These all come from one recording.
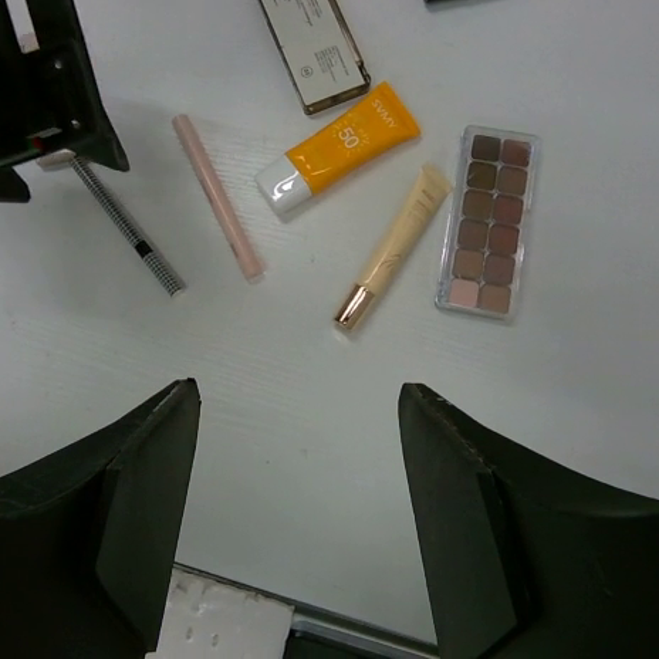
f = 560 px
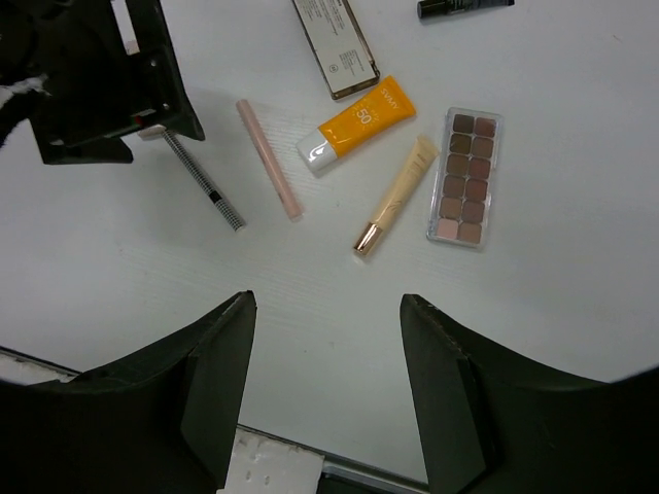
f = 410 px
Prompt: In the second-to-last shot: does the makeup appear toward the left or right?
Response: Right.

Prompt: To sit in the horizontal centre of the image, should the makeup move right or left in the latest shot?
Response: Left.

